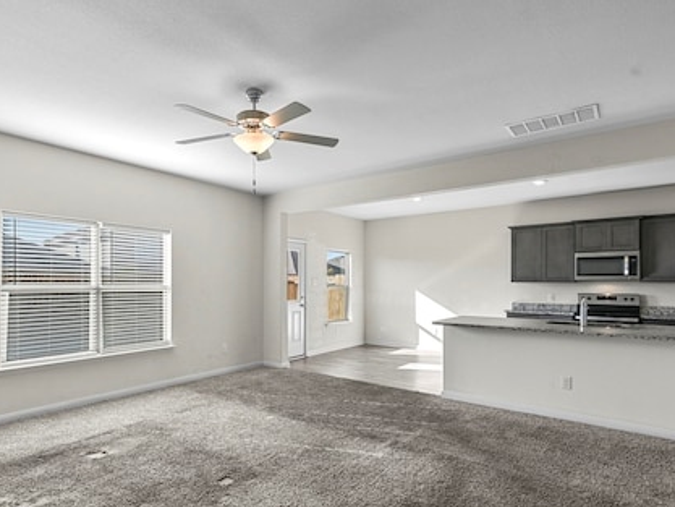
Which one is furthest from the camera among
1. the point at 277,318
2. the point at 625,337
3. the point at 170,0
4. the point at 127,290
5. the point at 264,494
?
the point at 277,318

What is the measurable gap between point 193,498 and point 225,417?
161 cm

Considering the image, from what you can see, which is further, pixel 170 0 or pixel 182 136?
pixel 182 136

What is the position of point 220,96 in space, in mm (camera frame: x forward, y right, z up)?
(3310, -864, 1137)

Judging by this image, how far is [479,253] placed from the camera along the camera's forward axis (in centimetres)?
816

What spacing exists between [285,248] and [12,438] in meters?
4.18

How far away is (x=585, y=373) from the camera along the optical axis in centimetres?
436

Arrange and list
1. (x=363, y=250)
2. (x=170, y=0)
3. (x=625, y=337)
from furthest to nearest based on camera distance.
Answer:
(x=363, y=250), (x=625, y=337), (x=170, y=0)

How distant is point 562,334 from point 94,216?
491 centimetres

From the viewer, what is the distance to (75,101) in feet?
10.9

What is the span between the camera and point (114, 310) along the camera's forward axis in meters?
4.86

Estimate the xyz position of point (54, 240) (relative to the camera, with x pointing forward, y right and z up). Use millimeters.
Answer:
(4361, -2874, 126)

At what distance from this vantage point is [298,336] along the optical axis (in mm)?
7694

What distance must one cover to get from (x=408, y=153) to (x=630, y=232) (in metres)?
3.78

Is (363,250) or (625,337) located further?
(363,250)

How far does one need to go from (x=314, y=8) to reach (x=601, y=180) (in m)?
5.20

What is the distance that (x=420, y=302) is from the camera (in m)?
8.77

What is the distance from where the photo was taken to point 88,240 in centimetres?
469

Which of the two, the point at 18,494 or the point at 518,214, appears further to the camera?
the point at 518,214

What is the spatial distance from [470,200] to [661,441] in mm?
4382

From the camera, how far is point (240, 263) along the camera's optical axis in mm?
6521

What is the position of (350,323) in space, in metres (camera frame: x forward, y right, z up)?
(8.98, 0.22, -1.41)

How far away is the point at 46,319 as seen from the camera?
4.23 metres
